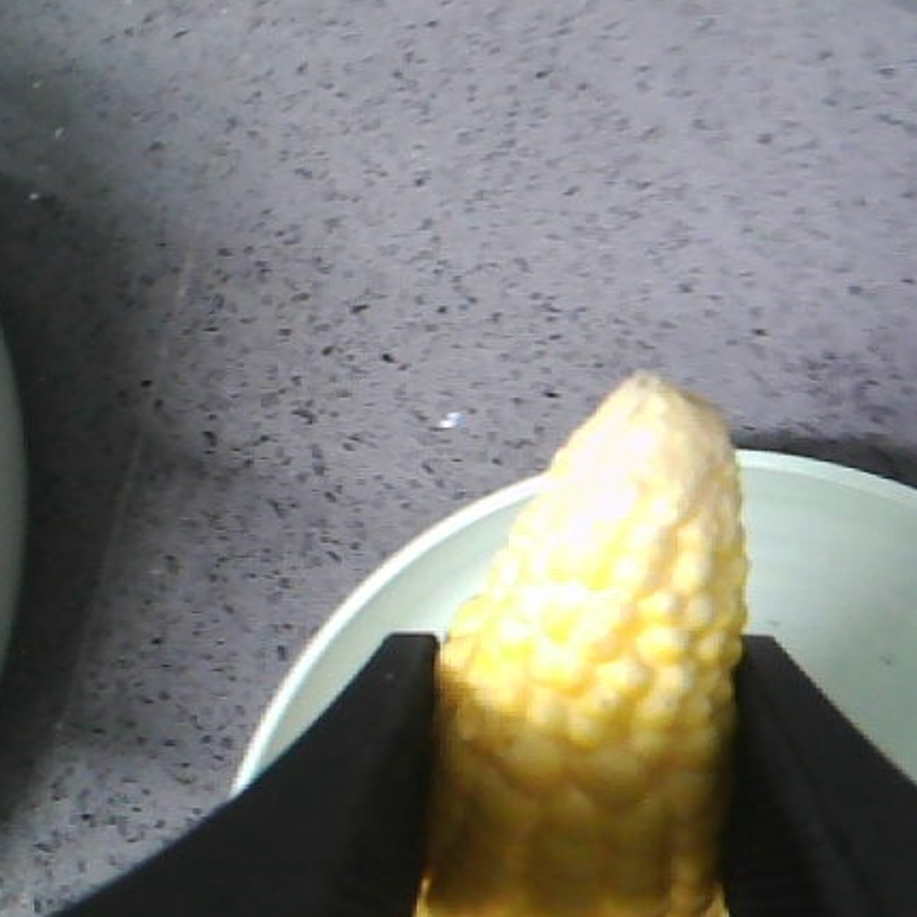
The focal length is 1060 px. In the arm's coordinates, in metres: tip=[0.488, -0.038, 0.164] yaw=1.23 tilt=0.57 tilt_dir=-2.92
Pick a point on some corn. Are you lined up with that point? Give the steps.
Corn: pixel (582, 727)
Going straight down, the gripper lands at: (585, 713)
Error right in the image ≈ 0.006 m
Error up in the image ≈ 0.001 m
Image right, in the arm's axes = (cos(yaw), sin(yaw)) = (cos(1.23), sin(1.23)) = (0.334, 0.942)
Image up, in the arm's axes = (-sin(yaw), cos(yaw)) = (-0.942, 0.334)
Move = error right × image right + error up × image up = 0.006 × (0.334, 0.942) + 0.001 × (-0.942, 0.334) = (0.001, 0.006) m
Target = tip + move = (0.488, -0.038) + (0.001, 0.006) = (0.489, -0.032) m
Length of the move = √(0.001² + 0.006²) = 0.006 m
Lined up (within 0.02 m)? 0.006 < 0.02, so yes
